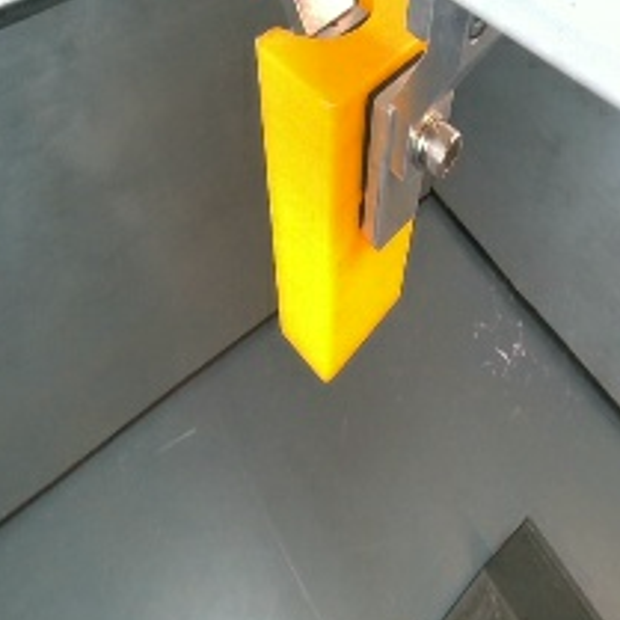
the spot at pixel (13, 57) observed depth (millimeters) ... 284
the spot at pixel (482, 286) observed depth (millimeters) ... 404
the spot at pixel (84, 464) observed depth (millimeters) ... 342
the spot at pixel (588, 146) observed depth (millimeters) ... 361
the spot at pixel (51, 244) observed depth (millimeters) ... 308
